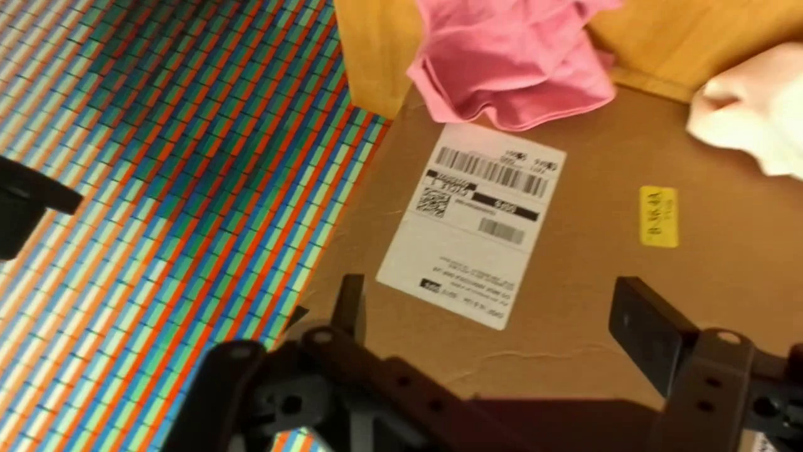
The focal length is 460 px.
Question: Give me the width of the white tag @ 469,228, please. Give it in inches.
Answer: The physical width of the white tag @ 469,228 comes out to 4.0 inches.

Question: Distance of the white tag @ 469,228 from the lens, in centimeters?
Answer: From the viewpoint of this photo, the white tag @ 469,228 is 35.4 centimeters away.

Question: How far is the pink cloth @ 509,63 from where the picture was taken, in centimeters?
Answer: Relative to the camera, the pink cloth @ 509,63 sits at a depth of 38.3 centimeters.

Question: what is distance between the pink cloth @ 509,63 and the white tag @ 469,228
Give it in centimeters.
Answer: The pink cloth @ 509,63 and the white tag @ 469,228 sit about 14.5 centimeters from each other.

